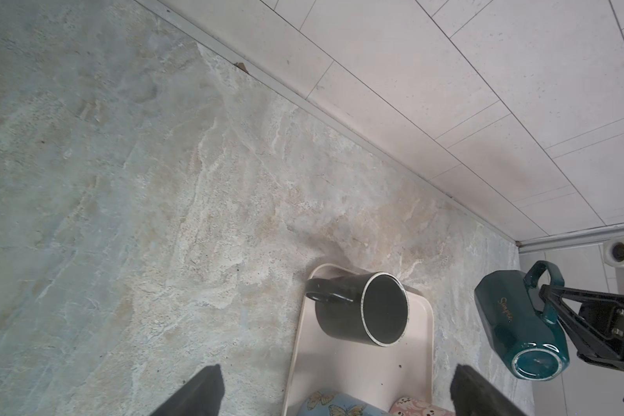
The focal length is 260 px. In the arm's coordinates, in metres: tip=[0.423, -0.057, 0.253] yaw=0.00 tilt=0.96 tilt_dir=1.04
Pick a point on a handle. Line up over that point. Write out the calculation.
Handle: at (323, 290)
Where the gripper would land: (202, 342)
Gap right in the picture: about 0.102 m
Gap up in the picture: about 0.049 m
Picture right, in the arm's axes = (cos(yaw), sin(yaw)) = (cos(0.00), sin(0.00)) = (1.000, 0.000)
Picture up, in the arm's axes = (-sin(yaw), cos(yaw)) = (0.000, 1.000)
Move = gap right * picture right + gap up * picture up = 0.102 * (1.000, 0.000) + 0.049 * (0.000, 1.000) = (0.102, 0.049) m
New position = tip + move = (0.423, -0.057) + (0.102, 0.049) = (0.525, -0.008) m
Distance to move = sqrt(0.102^2 + 0.049^2) = 0.113 m
Lined up to begin with (within 0.02 m)? 0.113 >= 0.02, so no
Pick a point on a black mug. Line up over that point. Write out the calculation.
Black mug: at (359, 303)
Where the gripper would land: (202, 342)
Gap right in the picture: about 0.134 m
Gap up in the picture: about 0.035 m
Picture right, in the arm's axes = (cos(yaw), sin(yaw)) = (cos(0.00), sin(0.00)) = (1.000, 0.000)
Picture up, in the arm's axes = (-sin(yaw), cos(yaw)) = (0.000, 1.000)
Move = gap right * picture right + gap up * picture up = 0.134 * (1.000, 0.000) + 0.035 * (0.000, 1.000) = (0.134, 0.035) m
New position = tip + move = (0.423, -0.057) + (0.134, 0.035) = (0.557, -0.022) m
Distance to move = sqrt(0.134^2 + 0.035^2) = 0.138 m
Lined up to begin with (within 0.02 m)? 0.138 >= 0.02, so no
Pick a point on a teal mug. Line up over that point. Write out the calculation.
Teal mug: at (524, 331)
Where the gripper would land: (202, 342)
Gap right in the picture: about 0.288 m
Gap up in the picture: about 0.007 m
Picture right, in the arm's axes = (cos(yaw), sin(yaw)) = (cos(0.00), sin(0.00)) = (1.000, 0.000)
Picture up, in the arm's axes = (-sin(yaw), cos(yaw)) = (0.000, 1.000)
Move = gap right * picture right + gap up * picture up = 0.288 * (1.000, 0.000) + 0.007 * (0.000, 1.000) = (0.288, 0.007) m
New position = tip + move = (0.423, -0.057) + (0.288, 0.007) = (0.711, -0.050) m
Distance to move = sqrt(0.288^2 + 0.007^2) = 0.288 m
Lined up to begin with (within 0.02 m)? 0.288 >= 0.02, so no
